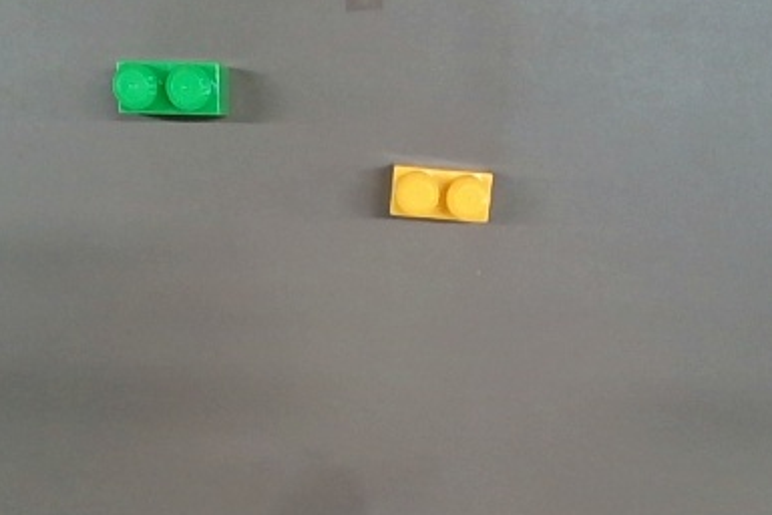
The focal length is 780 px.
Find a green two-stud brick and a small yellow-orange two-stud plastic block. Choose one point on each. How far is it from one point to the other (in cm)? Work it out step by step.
Green two-stud brick: pixel (173, 89), depth: about 46.4 cm
Small yellow-orange two-stud plastic block: pixel (423, 194), depth: about 48.5 cm
Gap across the image: about 16.2 cm
Depth gap = 48.5 - 46.4 = 2.1 cm
Distance = sqrt(gap across the image^2 + depth gap^2) = sqrt(16.2^2 + 2.1^2) = 16.3 cm
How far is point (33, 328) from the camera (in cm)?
54.9
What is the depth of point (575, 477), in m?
0.577
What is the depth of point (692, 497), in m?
0.581
